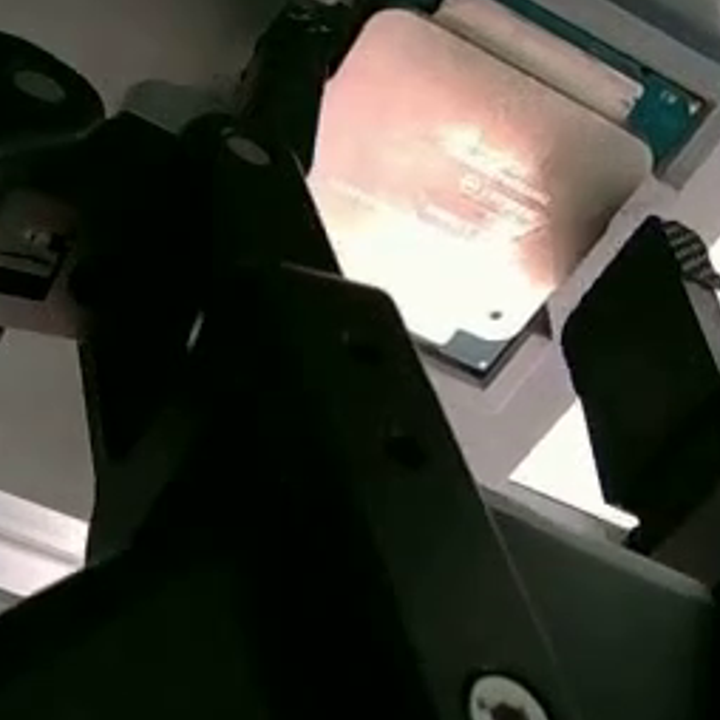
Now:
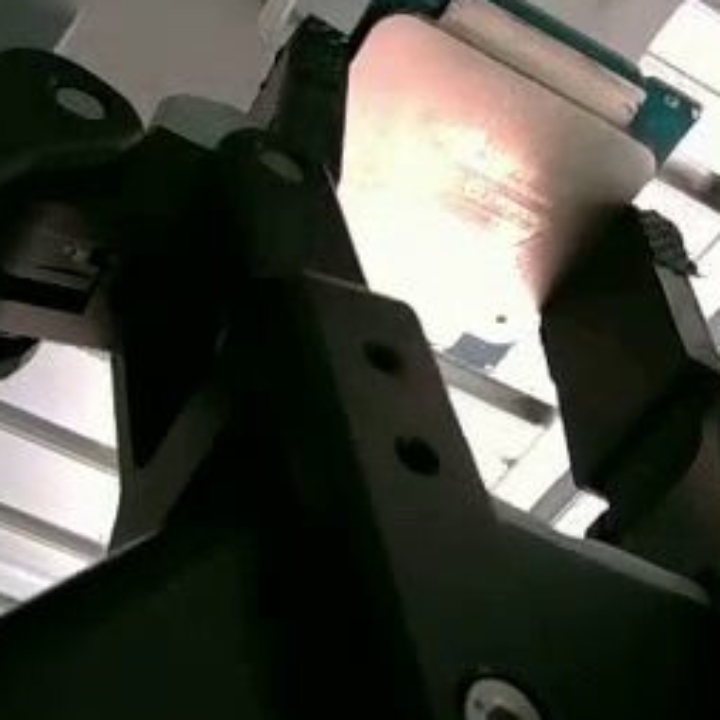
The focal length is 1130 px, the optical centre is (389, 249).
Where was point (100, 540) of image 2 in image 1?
out of view
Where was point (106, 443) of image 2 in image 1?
hidden
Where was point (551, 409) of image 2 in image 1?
hidden
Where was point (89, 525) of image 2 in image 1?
out of view
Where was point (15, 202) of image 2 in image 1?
on the gripper
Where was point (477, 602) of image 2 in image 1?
on the gripper
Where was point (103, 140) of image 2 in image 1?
on the gripper
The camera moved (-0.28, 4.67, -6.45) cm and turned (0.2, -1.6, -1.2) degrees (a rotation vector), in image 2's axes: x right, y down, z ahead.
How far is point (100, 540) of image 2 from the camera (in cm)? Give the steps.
Match in image 1: out of view, so can't triangulate
Depth by eye ~ 34.4 cm
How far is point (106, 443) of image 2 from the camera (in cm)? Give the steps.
Match in image 1: hidden, so can't triangulate
Depth by eye ~ 32.0 cm
